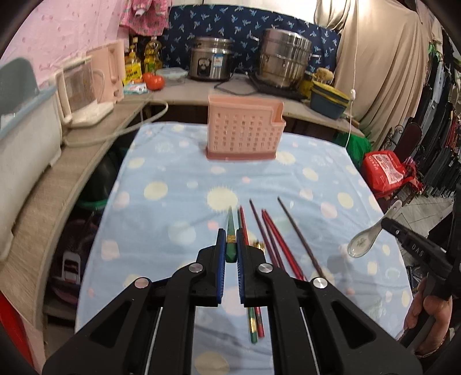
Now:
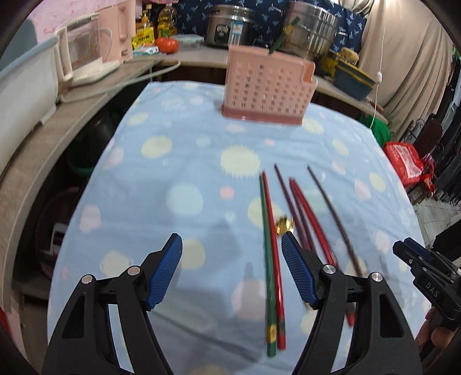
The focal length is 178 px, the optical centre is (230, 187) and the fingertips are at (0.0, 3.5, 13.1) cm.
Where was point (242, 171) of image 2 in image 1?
[224, 208]
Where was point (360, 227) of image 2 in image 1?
[325, 242]
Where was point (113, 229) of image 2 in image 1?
[129, 257]
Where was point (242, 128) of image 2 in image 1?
[223, 169]
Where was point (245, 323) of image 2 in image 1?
[232, 317]
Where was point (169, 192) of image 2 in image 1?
[170, 227]
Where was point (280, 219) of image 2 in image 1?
[253, 243]
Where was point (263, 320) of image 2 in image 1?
[245, 315]
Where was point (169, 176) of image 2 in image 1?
[168, 215]
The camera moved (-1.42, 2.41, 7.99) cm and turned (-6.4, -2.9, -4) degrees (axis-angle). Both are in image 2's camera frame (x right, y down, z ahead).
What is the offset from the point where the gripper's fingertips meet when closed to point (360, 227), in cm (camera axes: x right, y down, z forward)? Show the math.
Match in image 1: (325, 242)
Lens distortion: too large to triangulate
Estimated depth ≈ 22.3 cm
Right of the camera ≈ 20.8 cm
Down from the camera ≈ 6.5 cm
Offset = (right, down, depth) - fingertips = (20.8, 6.5, 22.3) - (0.0, 3.5, 13.1) = (20.8, 3.0, 9.2) cm
If I closed now, would that point be between the fingertips? no
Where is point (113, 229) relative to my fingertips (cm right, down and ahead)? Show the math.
Match in image 1: (129, 257)
Lens distortion: too large to triangulate
Estimated depth ≈ 17.9 cm
Right of the camera ≈ -14.5 cm
Down from the camera ≈ 5.2 cm
Offset = (right, down, depth) - fingertips = (-14.5, 5.2, 17.9) - (0.0, 3.5, 13.1) = (-14.5, 1.7, 4.8) cm
If I closed now, would that point be between the fingertips? no
